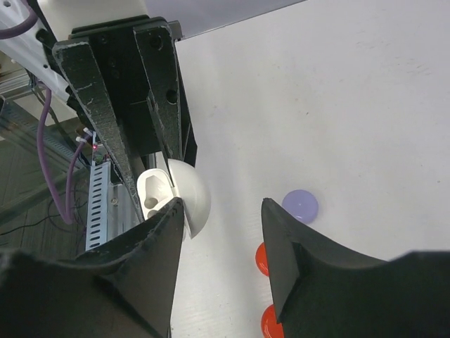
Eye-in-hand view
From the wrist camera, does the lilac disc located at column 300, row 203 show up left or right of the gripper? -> Right.
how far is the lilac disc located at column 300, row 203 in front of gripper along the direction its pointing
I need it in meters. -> Approximately 0.122 m.
